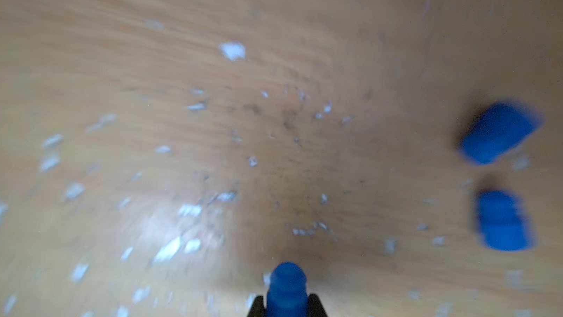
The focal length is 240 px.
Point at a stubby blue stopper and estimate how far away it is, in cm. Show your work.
Pixel: (287, 293)
Edge pixels: (266, 299), (307, 301)
Size in the image = √((307 - 266)² + (301 - 299)²) = 41 px
Real size ≈ 1.5 cm
Depth = focal length × real size / size in the image = 240 × 1.5 / 41 = 8.8 cm
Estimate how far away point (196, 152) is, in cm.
9.5
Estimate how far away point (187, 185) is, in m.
0.097
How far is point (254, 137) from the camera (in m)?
0.094
